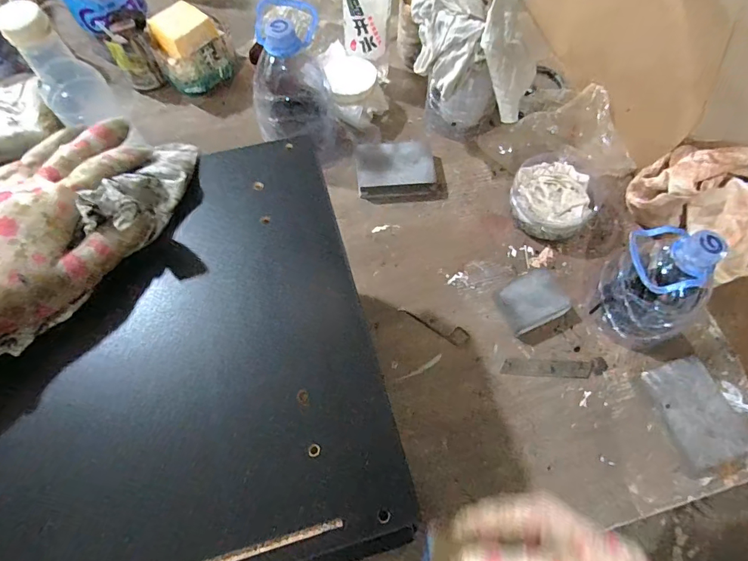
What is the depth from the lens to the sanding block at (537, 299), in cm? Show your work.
Edge pixels: (504, 318), (559, 285)
Real size across the line of sight ≈ 7.3 cm
Apparent size = √((559 - 504)² + (318 - 285)²) = 64 px
Focal length ≈ 430 px
Depth = focal length × real size / apparent size = 430 × 7.3 / 64 = 49.0 cm
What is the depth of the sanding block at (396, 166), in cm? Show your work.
Edge pixels: (356, 171), (436, 172)
Real size across the line of sight ≈ 10.6 cm
Apparent size = √((436 - 356)² + (172 - 171)²) = 80 px
Depth = focal length × real size / apparent size = 430 × 10.6 / 80 = 57.0 cm
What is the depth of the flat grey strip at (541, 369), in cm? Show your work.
Edge pixels: (501, 366), (593, 369)
Real size across the line of sight ≈ 10.0 cm
Apparent size = √((593 - 501)² + (369 - 366)²) = 92 px
Depth = focal length × real size / apparent size = 430 × 10.0 / 92 = 46.7 cm
